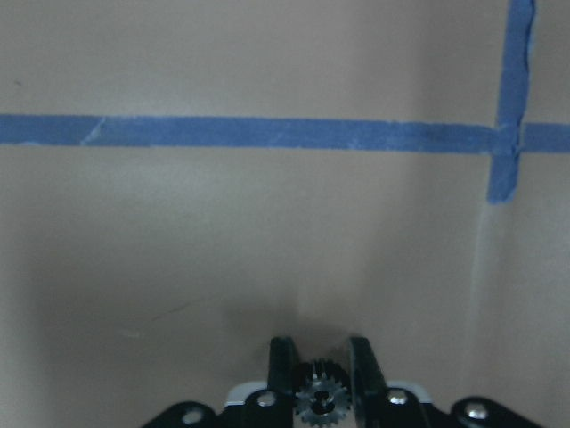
Taking depth into account, what's the distance between pixel (473, 308) and pixel (442, 36) (mm)? Answer in JSON.
Answer: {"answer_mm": 96}
Taking depth into account, what's the distance between pixel (387, 55) and pixel (376, 46) (mm)? Answer in JSON.
Answer: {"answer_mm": 5}
Taking depth into account, what's the distance between pixel (191, 296) and pixel (405, 235) (mm)? Answer in JSON.
Answer: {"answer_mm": 80}
camera to pixel (191, 296) distance pls
Give it in mm. Answer in JSON.
Answer: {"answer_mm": 151}
